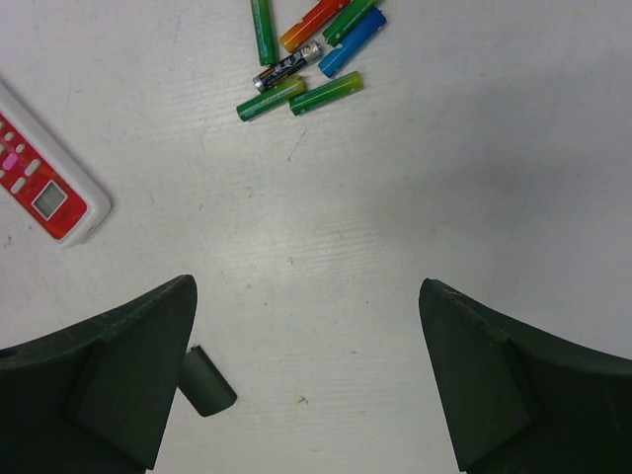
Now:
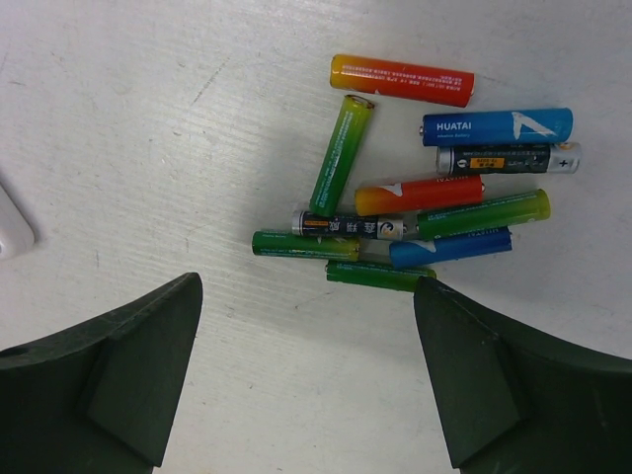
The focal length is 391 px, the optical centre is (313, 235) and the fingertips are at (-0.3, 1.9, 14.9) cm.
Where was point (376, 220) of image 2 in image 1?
[299, 48]
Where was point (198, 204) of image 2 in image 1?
[199, 111]
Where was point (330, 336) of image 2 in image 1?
[322, 171]
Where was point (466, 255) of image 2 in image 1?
[364, 39]
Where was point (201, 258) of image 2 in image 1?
[214, 153]
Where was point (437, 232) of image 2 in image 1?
[336, 32]
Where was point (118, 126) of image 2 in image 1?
[139, 86]
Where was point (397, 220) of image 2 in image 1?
[312, 42]
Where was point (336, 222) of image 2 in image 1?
[277, 64]
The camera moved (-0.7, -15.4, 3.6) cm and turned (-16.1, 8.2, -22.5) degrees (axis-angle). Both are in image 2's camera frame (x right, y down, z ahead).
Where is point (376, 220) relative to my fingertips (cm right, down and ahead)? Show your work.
In image 1: (299, 48)
Lens distortion: small
Corrected for the turn = (299, 48) rotated by (16.1, -8.2, 22.5) degrees = (348, -111)
Parallax in y = -111 - 220 = -331 px
Pixels from centre = -111 - 235 = -346 px
Depth = (focal length × move down - pixels from centre × move ahead) / parallax = (391 × (-15.4) - (-346) × 3.6) / (-331) = (-6021.4 - (-1245.6)) / (-331) = -4775.8 / (-331) = 14.4 cm
Right of the camera = (x - centre x) × depth / focal length = (376 - 313) × 14.4 / 391 = 2.3 cm
Down from the camera = (y - centre y) × depth / focal length = (220 - 235) × 14.4 / 391 = -0.6 cm
From the fingertips = (right, down, depth) - fingertips = (2.3, -0.6, 14.4) - (-0.3, 1.9, 14.9) = (2.6, -2.5, -0.5) cm
Is that point where the fingertips would close? no
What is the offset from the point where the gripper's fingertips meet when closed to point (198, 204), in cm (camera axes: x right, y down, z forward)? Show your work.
In image 1: (199, 111)
Lens distortion: small
Corrected for the turn = (199, 111) rotated by (16.1, -8.2, 22.5) degrees = (206, -90)
Parallax in y = -90 - 204 = -294 px
Pixels from centre = -90 - 235 = -325 px
Depth = (focal length × move down - pixels from centre × move ahead) / parallax = (391 × (-15.4) - (-325) × 3.6) / (-294) = (-6021.4 - (-1170)) / (-294) = -4851.4 / (-294) = 16.5 cm
Right of the camera = (x - centre x) × depth / focal length = (198 - 313) × 16.5 / 391 = -4.9 cm
Down from the camera = (y - centre y) × depth / focal length = (204 - 235) × 16.5 / 391 = -1.3 cm
From the fingertips = (right, down, depth) - fingertips = (-4.9, -1.3, 16.5) - (-0.3, 1.9, 14.9) = (-4.6, -3.2, 1.6) cm
Is that point where the fingertips would close? no
